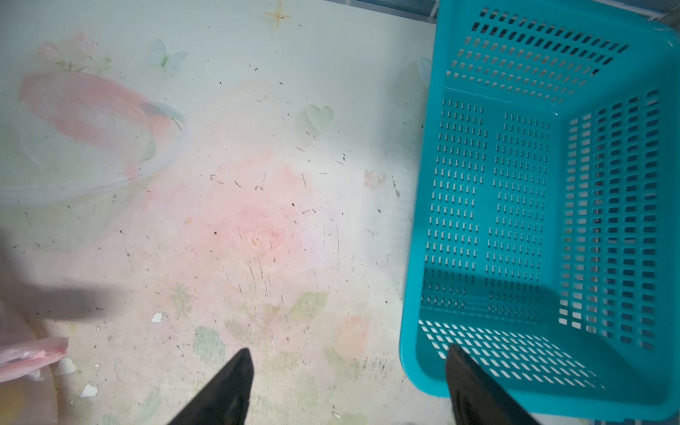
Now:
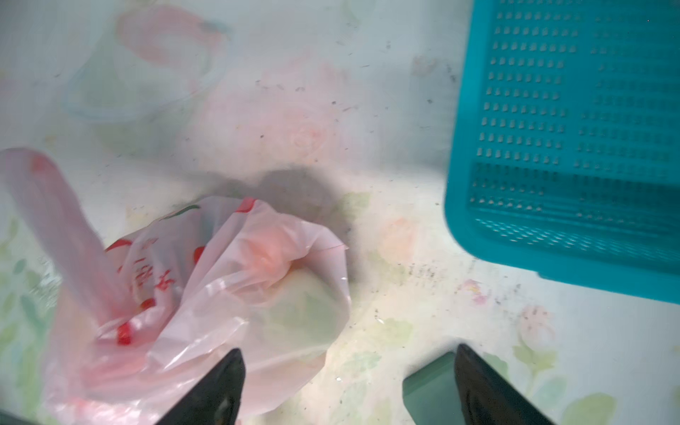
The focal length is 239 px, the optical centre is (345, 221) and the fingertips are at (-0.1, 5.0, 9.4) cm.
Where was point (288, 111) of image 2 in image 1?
[245, 209]
